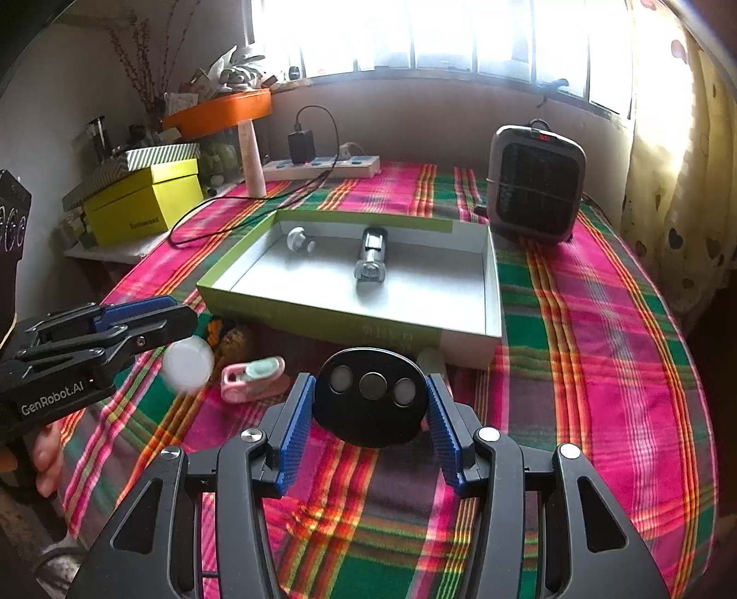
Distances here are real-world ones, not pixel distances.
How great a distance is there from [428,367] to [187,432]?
171 millimetres

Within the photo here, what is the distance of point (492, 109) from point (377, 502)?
2.271 ft

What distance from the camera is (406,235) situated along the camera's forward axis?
29.0cm

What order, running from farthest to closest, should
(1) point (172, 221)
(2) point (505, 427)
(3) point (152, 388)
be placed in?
(1) point (172, 221), (3) point (152, 388), (2) point (505, 427)

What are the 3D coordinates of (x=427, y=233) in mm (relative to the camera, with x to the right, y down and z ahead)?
(63, -78, 281)

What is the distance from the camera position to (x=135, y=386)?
18.3 centimetres

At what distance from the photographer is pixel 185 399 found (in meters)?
0.176

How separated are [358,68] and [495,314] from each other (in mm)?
666

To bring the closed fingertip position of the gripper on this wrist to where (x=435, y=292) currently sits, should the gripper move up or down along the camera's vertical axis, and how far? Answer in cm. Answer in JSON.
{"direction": "up", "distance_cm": 5.1}

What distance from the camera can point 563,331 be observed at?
0.648 feet

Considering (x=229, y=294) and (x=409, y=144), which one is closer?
(x=229, y=294)

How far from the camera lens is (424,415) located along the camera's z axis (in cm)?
10.9

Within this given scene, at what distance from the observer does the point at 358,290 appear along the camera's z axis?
0.816 ft

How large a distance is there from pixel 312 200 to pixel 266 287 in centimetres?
21.0

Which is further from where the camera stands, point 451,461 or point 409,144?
point 409,144

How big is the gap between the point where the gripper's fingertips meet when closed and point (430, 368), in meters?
0.050

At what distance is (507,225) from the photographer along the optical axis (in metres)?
0.302

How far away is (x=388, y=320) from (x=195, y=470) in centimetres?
13.4

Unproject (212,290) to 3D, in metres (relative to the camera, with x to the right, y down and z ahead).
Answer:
(-0.128, -0.015, 0.210)

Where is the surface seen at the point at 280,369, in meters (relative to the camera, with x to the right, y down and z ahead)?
(-0.054, 0.038, 0.170)

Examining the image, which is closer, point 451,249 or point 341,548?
point 341,548

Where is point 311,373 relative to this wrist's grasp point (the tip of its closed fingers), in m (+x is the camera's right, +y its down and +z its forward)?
(-0.039, 0.008, 0.061)

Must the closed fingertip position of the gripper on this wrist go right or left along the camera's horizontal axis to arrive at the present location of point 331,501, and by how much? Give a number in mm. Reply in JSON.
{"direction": "left", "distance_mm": 20}

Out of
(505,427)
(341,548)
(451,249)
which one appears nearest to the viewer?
(341,548)

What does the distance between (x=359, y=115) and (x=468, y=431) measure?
69.2 cm

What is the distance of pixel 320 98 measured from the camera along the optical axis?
1.803 ft

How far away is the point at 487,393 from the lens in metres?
0.169
